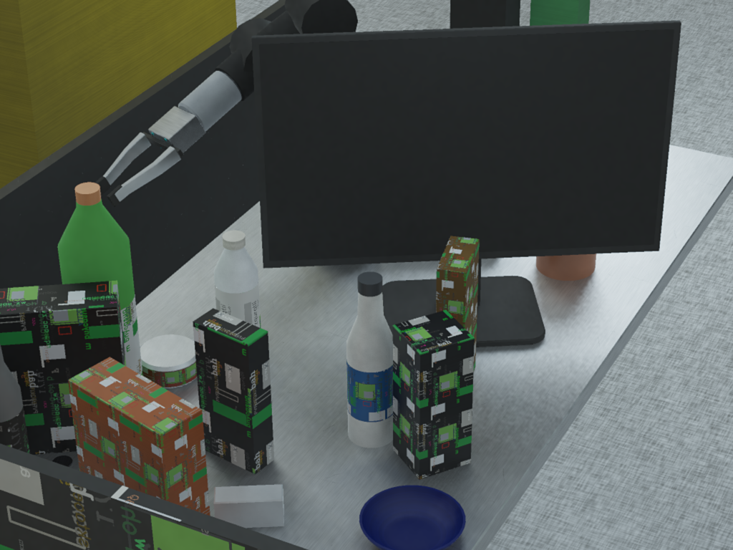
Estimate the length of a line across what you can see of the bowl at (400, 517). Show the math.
Actual size ≈ 12.2 cm
Endpoints: (359, 517), (464, 517)
Size in the image = 464 - 359 = 105 px
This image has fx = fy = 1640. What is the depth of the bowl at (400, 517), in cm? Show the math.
Depth = focal length · actual size / size in the image = 1640 · 12.2 / 105 = 190.6 cm
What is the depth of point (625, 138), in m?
2.181
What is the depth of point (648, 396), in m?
3.198
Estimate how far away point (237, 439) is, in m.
2.002
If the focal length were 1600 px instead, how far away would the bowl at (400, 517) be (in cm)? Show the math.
Depth = focal length · actual size / size in the image = 1600 · 12.2 / 105 = 185.9 cm
